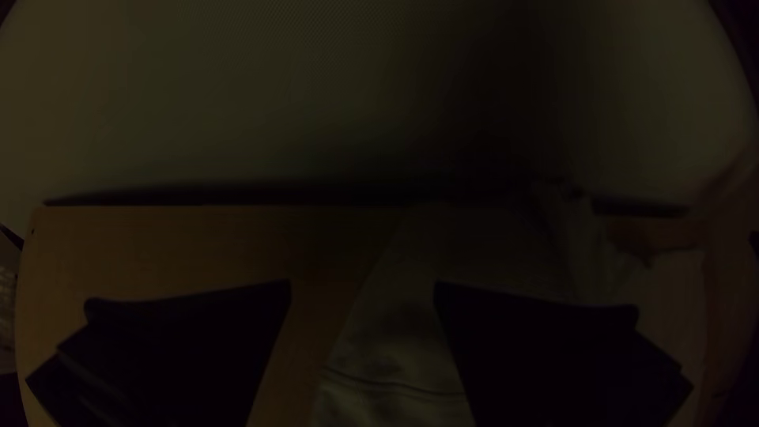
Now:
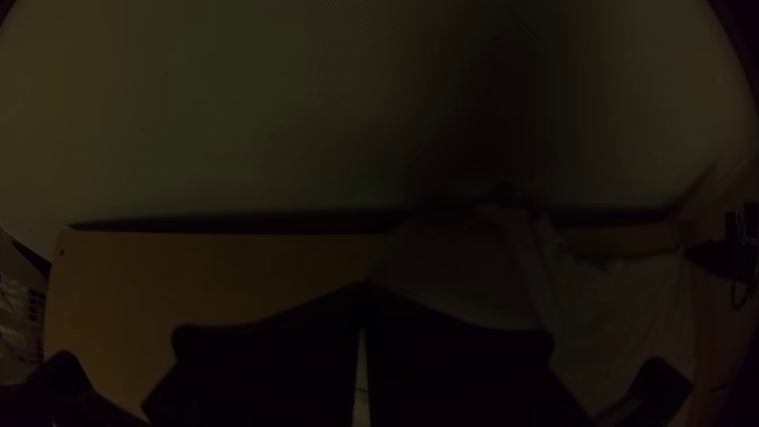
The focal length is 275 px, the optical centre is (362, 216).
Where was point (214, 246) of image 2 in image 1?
[182, 220]
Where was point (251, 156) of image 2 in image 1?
[225, 107]
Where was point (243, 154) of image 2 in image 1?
[216, 104]
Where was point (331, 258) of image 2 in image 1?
[320, 236]
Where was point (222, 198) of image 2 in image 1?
[193, 162]
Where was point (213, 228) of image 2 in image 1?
[182, 200]
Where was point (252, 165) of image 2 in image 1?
[227, 118]
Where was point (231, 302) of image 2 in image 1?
[195, 288]
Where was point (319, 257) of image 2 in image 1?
[304, 234]
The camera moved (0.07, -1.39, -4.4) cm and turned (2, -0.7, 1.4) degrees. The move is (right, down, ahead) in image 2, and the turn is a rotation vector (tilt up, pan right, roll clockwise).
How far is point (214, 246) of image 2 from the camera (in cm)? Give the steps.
In image 1: (182, 220)
Lens distortion: too large to triangulate
Depth ≈ 20.7 cm
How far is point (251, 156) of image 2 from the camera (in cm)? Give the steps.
In image 1: (225, 107)
Lens distortion: too large to triangulate
Depth ≈ 18.1 cm
